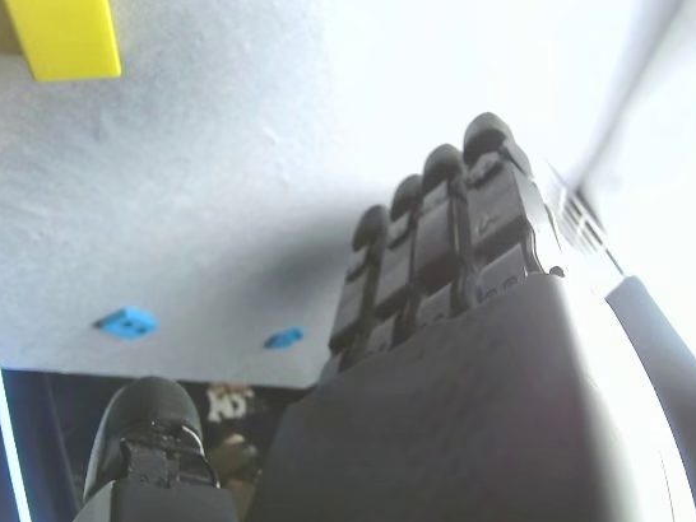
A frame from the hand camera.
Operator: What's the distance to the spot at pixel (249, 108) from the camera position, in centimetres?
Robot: 23.4 cm
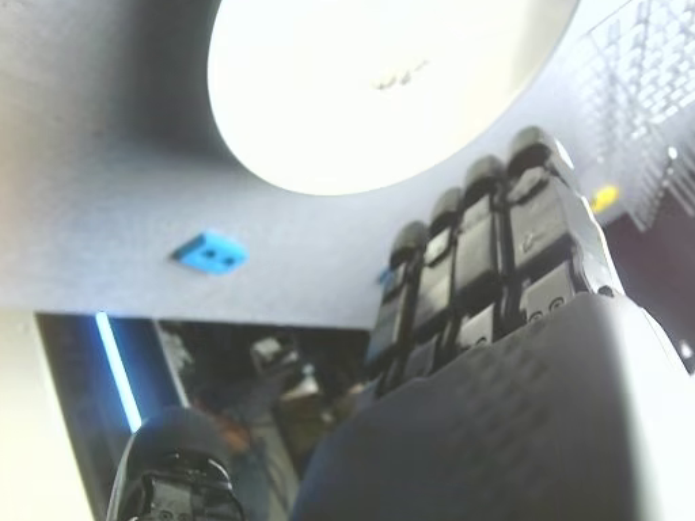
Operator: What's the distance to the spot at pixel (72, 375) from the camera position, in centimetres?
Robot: 52.4 cm
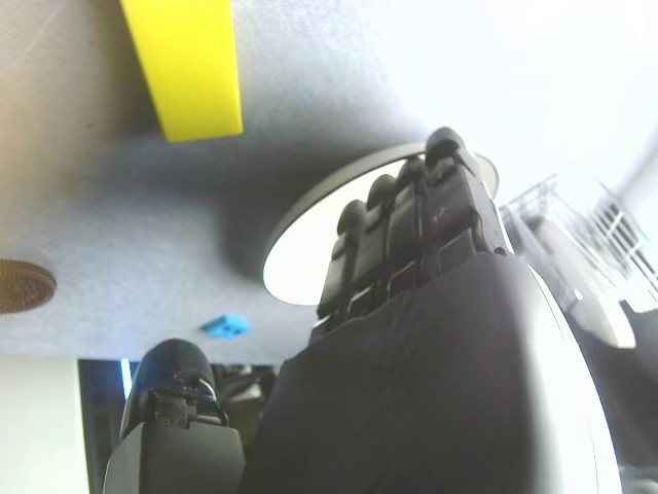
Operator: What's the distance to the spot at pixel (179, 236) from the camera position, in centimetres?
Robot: 20.2 cm
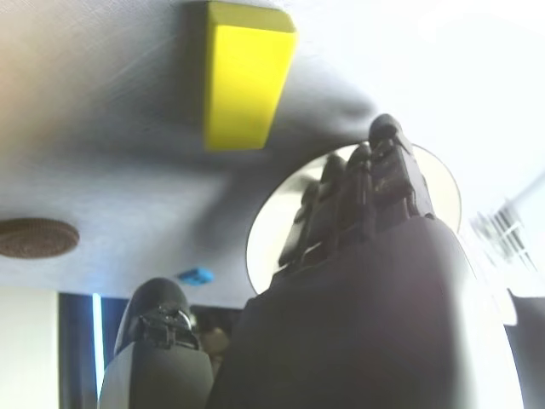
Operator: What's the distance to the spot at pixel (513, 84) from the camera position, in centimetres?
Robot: 19.7 cm
